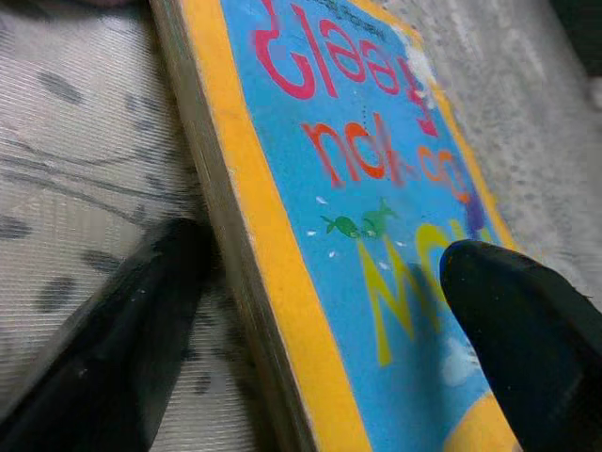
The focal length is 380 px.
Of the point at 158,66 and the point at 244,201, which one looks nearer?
the point at 244,201

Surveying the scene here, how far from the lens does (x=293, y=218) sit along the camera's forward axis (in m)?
0.09

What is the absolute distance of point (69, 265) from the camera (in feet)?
0.26

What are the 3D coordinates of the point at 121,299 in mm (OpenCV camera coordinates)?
(-31, 13, 64)

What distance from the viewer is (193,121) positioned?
3.74 inches

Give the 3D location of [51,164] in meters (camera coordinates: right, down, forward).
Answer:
(-0.057, -0.014, 0.085)

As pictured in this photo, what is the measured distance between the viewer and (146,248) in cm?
8.0

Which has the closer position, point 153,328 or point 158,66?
point 153,328

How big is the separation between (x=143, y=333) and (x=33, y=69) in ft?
0.23

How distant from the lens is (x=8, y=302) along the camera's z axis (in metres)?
0.07

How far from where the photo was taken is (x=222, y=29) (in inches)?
4.01

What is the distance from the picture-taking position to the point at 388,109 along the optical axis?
0.15m

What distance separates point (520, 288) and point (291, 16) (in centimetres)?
11.1

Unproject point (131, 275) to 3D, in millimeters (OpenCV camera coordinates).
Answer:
(-32, 9, 70)

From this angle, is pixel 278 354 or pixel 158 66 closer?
pixel 278 354

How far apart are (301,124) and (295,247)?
39mm

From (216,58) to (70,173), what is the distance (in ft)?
0.15

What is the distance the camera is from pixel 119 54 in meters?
0.11

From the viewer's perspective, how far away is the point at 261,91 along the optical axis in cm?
10.2

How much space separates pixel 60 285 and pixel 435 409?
9.1cm
